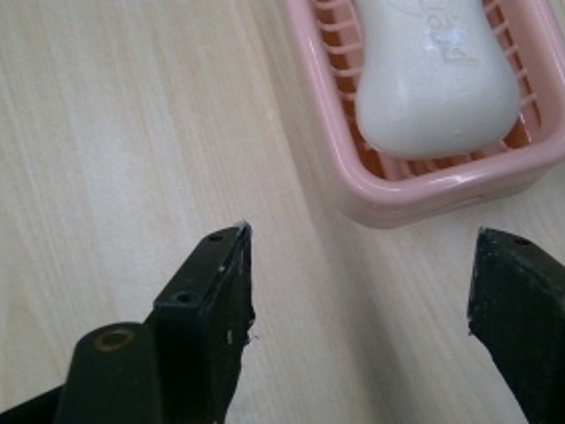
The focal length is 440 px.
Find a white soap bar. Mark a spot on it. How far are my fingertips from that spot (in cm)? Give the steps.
Where the fingertips would meet: at (353, 258), depth: about 11.2 cm
White soap bar: at (439, 99), depth: about 12.7 cm
Ahead = object depth - fingertip depth = 12.7 - 11.2 = 1.5 cm
Right of the fingertips: about 2.6 cm
Down from the fingertips: about -4.5 cm
Total distance = sqrt(ahead^2 + right^2 + down^2) = sqrt(1.5^2 + 2.6^2 + (-4.5)^2) = 5.4 cm
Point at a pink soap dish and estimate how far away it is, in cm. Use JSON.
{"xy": [395, 191], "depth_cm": 13.7}
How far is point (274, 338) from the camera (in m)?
0.16
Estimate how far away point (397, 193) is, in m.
0.14
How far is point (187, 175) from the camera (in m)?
0.17
